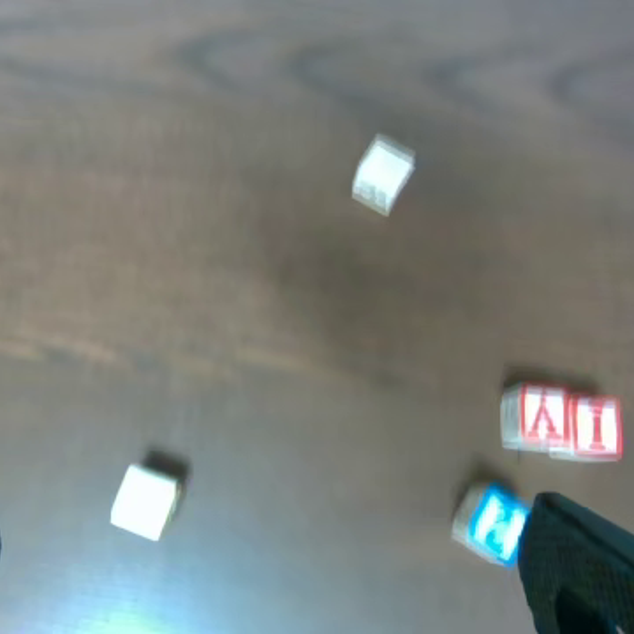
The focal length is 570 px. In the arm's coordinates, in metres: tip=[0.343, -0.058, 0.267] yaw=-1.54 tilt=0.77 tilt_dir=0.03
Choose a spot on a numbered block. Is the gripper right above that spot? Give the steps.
Numbered block: at (490, 516)
Where the gripper would land: (249, 507)
Gap right in the picture ≈ 0.138 m
Gap up in the picture ≈ -0.004 m
Picture right, in the arm's axes = (cos(yaw), sin(yaw)) = (cos(-1.54), sin(-1.54)) = (0.031, -1.000)
Picture up, in the arm's axes = (-sin(yaw), cos(yaw)) = (1.000, 0.031)
Move = gap right · picture right + gap up · picture up = 0.138 · (0.031, -1.000) + (-0.004) · (1.000, 0.031) = (0.000, -0.138) m
New position = tip + move = (0.343, -0.058) + (0.000, -0.138) = (0.343, -0.196) m
Distance to move = √(0.000² + (-0.138)²) = 0.138 m
Lined up (within 0.02 m)? 0.138 ≥ 0.02, so no
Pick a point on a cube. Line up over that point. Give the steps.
Cube: at (147, 501)
Where the gripper would land: (249, 507)
Gap right in the picture ≈ -0.060 m
Gap up in the picture ≈ 0.003 m
Picture right, in the arm's axes = (cos(yaw), sin(yaw)) = (cos(-1.54), sin(-1.54)) = (0.031, -1.000)
Picture up, in the arm's axes = (-sin(yaw), cos(yaw)) = (1.000, 0.031)
Move = gap right · picture right + gap up · picture up = -0.060 · (0.031, -1.000) + 0.003 · (1.000, 0.031) = (0.001, 0.060) m
New position = tip + move = (0.343, -0.058) + (0.001, 0.060) = (0.344, 0.002) m
Distance to move = √(0.001² + 0.060²) = 0.060 m
Lined up before the move (within 0.02 m)? 0.060 ≥ 0.02, so no
